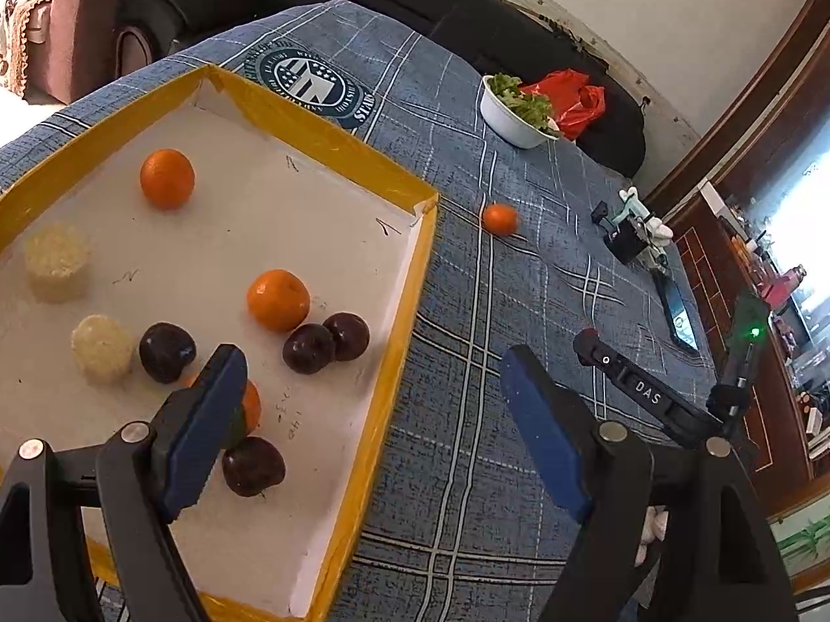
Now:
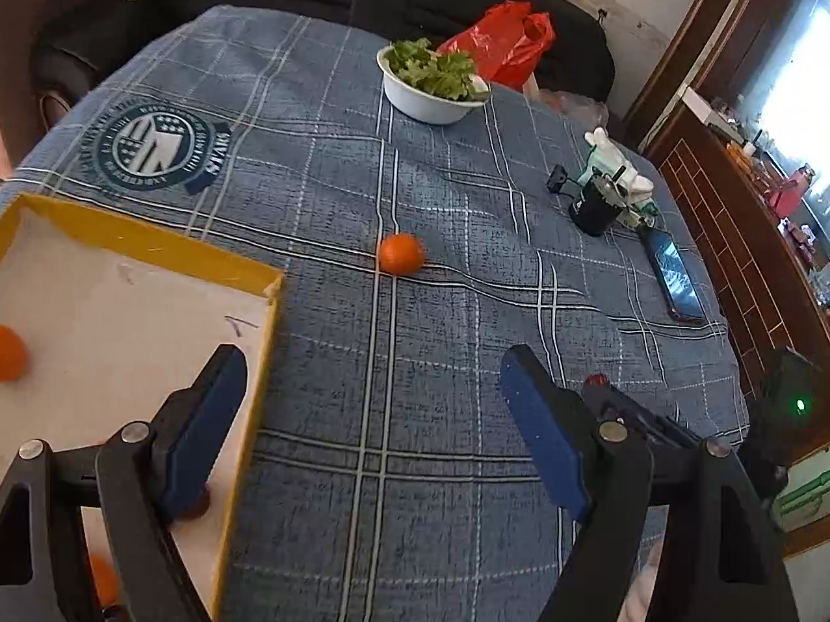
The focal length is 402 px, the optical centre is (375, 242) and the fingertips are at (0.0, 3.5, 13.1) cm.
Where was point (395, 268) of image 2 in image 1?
[496, 227]
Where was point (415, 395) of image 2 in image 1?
[506, 318]
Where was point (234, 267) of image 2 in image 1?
[400, 180]
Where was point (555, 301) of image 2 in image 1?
[596, 290]
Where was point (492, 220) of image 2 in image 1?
[558, 220]
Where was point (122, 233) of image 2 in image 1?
[302, 126]
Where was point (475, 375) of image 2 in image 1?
[543, 320]
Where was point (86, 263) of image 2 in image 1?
[254, 143]
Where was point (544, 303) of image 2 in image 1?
[589, 290]
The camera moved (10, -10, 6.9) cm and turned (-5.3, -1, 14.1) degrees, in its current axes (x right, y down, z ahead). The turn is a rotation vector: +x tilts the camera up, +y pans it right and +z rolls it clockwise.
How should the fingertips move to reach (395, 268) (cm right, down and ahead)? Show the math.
Match in image 1: (496, 227)
Lens distortion: small
With the camera's turn undone = (496, 227) rotated by (5.3, 1, -14.1) degrees = (493, 159)
Disparity in y = 159 − 268 = -109 px
Pixels from centre = 159 − 242 = -83 px
Depth = (focal length × move down − pixels from centre × move ahead) ÷ disparity = (402 × (-10) − (-83) × 6.9) ÷ (-109) = (-4020 − (-572.7)) ÷ (-109) = -3447.3 ÷ (-109) = 31.6 cm
Right of the camera = (x − centre x) × depth ÷ focal length = (395 − 375) × 31.6 ÷ 402 = 1.6 cm
Down from the camera = (y − centre y) × depth ÷ focal length = (268 − 242) × 31.6 ÷ 402 = 2.0 cm
Offset = (right, down, depth) − fingertips = (1.6, 2.0, 31.6) − (0.0, 3.5, 13.1) = (1.6, -1.5, 18.5) cm
If I closed now, would that point be between the fingertips? no
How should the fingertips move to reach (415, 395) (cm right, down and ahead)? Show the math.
Match in image 1: (506, 318)
Lens distortion: small
With the camera's turn undone = (506, 318) rotated by (5.3, 1, -14.1) degrees = (523, 246)
Disparity in y = 246 − 395 = -149 px
Pixels from centre = 246 − 242 = 4 px
Depth = (focal length × move down − pixels from centre × move ahead) ÷ disparity = (402 × (-10) − 4 × 6.9) ÷ (-149) = (-4020 − 27.6) ÷ (-149) = -4047.6 ÷ (-149) = 27.2 cm
Right of the camera ≈ 2.9 cm
Down from the camera ≈ 11.0 cm
Offset = (right, down, depth) − fingertips = (2.9, 11.0, 27.2) − (0.0, 3.5, 13.1) = (2.9, 7.5, 14.1) cm
If I closed now, would that point be between the fingertips? no
